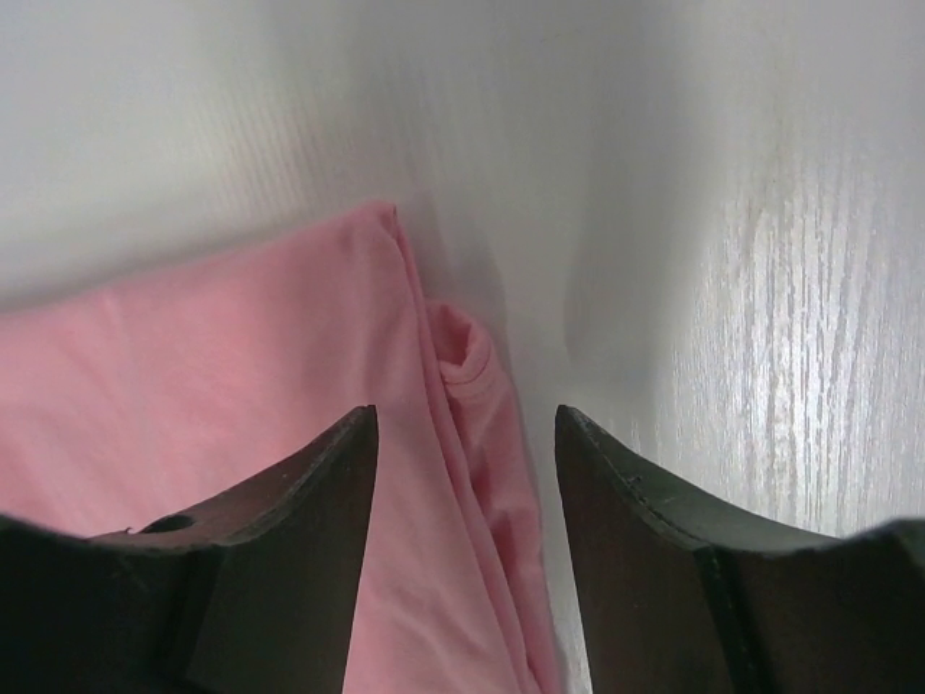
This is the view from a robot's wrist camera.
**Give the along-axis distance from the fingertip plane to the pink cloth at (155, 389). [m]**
I'd say 0.035 meters.

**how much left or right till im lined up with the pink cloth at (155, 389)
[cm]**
11.1 centimeters to the left to line up with the pink cloth at (155, 389).

